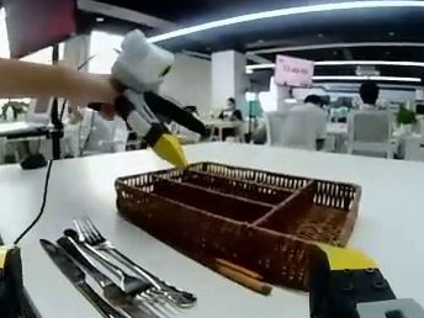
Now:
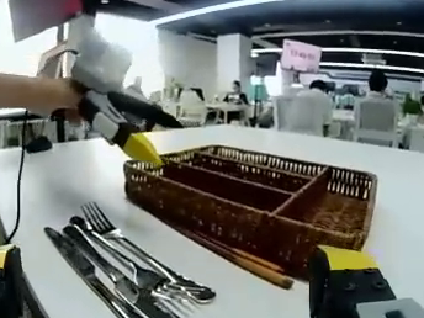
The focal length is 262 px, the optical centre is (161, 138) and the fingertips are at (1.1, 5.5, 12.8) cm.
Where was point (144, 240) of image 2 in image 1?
[131, 251]
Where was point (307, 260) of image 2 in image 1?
[286, 267]
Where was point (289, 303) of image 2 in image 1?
[267, 309]
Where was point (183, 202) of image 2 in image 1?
[170, 216]
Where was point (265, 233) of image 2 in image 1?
[244, 243]
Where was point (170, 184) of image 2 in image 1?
[159, 199]
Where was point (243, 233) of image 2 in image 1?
[225, 244]
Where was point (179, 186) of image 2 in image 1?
[167, 201]
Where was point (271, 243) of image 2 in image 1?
[251, 252]
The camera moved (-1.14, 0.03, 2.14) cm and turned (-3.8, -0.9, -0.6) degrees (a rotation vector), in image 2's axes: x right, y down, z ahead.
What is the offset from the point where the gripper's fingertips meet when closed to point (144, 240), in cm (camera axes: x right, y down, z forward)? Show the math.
Same point in image 1: (131, 251)
Lens distortion: too large to triangulate
Depth by eye: about 27.5 cm
Right of the camera: about -2.0 cm
Down from the camera: about 11.5 cm
Offset = (right, down, depth) - fingertips = (-2.0, 11.5, 27.5) - (1.1, 5.5, 12.8) = (-3.1, 6.0, 14.7) cm
If I closed now, would that point be between the fingertips? no
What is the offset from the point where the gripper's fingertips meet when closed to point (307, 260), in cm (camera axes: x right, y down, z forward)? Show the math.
Same point in image 1: (286, 267)
Lens distortion: too large to triangulate
Depth by eye: about 19.2 cm
Right of the camera: about 13.3 cm
Down from the camera: about 11.2 cm
Offset = (right, down, depth) - fingertips = (13.3, 11.2, 19.2) - (1.1, 5.5, 12.8) = (12.2, 5.7, 6.4) cm
If I closed now, would that point be between the fingertips? no
